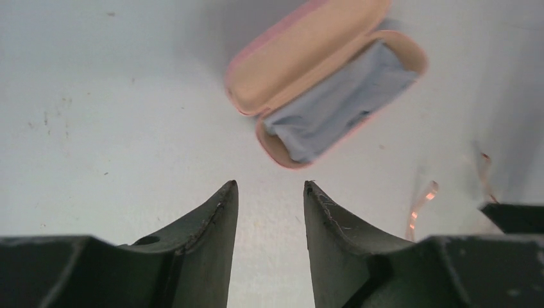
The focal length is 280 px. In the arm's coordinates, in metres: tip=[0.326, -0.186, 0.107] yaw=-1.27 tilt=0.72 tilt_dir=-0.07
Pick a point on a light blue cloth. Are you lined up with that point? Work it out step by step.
Light blue cloth: at (314, 121)
Spot straight below the gripper: (236, 151)
Error right in the image ≈ 0.066 m
Error up in the image ≈ 0.026 m
Image right, in the arm's axes = (cos(yaw), sin(yaw)) = (cos(-1.27), sin(-1.27)) = (0.296, -0.955)
Image up, in the arm's axes = (-sin(yaw), cos(yaw)) = (0.955, 0.296)
Move = error right × image right + error up × image up = 0.066 × (0.296, -0.955) + 0.026 × (0.955, 0.296) = (0.044, -0.055) m
Goal = tip + move = (0.326, -0.186) + (0.044, -0.055) = (0.370, -0.241) m
Distance to move = √(0.044² + (-0.055)²) = 0.070 m
Lined up (within 0.02 m)? 0.070 ≥ 0.02, so no
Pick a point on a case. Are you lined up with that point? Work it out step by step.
Case: at (323, 35)
Spot straight below the gripper: (236, 151)
Error right in the image ≈ 0.074 m
Error up in the image ≈ 0.096 m
Image right, in the arm's axes = (cos(yaw), sin(yaw)) = (cos(-1.27), sin(-1.27)) = (0.296, -0.955)
Image up, in the arm's axes = (-sin(yaw), cos(yaw)) = (0.955, 0.296)
Move = error right × image right + error up × image up = 0.074 × (0.296, -0.955) + 0.096 × (0.955, 0.296) = (0.114, -0.042) m
Goal = tip + move = (0.326, -0.186) + (0.114, -0.042) = (0.440, -0.228) m
Distance to move = √(0.114² + (-0.042)²) = 0.121 m
Lined up (within 0.02 m)? 0.121 ≥ 0.02, so no
